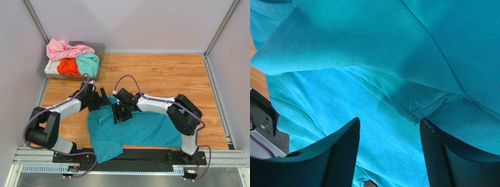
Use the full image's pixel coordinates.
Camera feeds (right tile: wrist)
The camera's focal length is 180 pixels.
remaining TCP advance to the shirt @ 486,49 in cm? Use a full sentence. Along the tool axis, the shirt @ 486,49 sits beyond the tool tip by 0.6 cm.
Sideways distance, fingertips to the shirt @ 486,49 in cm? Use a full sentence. Compared with the fingertips, the shirt @ 486,49 sits off to the side by 5.6 cm right.
